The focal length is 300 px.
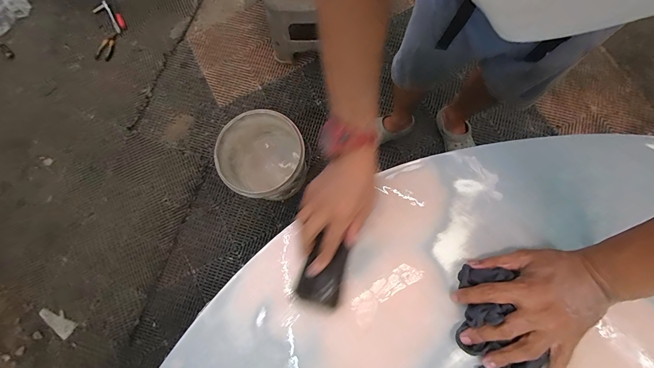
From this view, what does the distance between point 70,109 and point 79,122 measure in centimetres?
8.8

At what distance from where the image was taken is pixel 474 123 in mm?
1286

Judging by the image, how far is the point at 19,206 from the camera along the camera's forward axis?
1.284 meters

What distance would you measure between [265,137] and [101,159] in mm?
742

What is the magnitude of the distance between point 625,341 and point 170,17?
1841 millimetres

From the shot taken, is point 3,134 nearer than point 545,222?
No

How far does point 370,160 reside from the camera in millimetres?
422

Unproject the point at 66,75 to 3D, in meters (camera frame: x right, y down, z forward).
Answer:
(-1.214, -0.504, 1.415)

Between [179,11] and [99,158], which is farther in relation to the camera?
[179,11]

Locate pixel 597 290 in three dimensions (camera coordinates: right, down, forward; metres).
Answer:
(0.305, 0.119, 0.342)

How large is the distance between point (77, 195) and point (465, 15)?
1.539m

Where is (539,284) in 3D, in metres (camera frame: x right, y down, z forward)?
(0.245, 0.116, 0.351)

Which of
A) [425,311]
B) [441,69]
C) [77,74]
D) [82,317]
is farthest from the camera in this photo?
[77,74]

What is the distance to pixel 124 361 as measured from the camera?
114.4 cm

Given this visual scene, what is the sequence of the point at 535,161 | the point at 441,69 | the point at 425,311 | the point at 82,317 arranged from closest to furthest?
the point at 425,311
the point at 535,161
the point at 441,69
the point at 82,317

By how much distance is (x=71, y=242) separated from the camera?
124.9 centimetres

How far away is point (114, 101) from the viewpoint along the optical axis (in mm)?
1359

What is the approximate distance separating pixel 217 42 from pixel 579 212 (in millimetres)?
1510

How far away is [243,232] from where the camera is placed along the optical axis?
4.138 feet

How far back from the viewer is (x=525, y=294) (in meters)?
0.349

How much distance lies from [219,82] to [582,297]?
4.748ft

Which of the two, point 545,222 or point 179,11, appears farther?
point 179,11

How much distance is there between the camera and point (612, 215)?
1.424ft
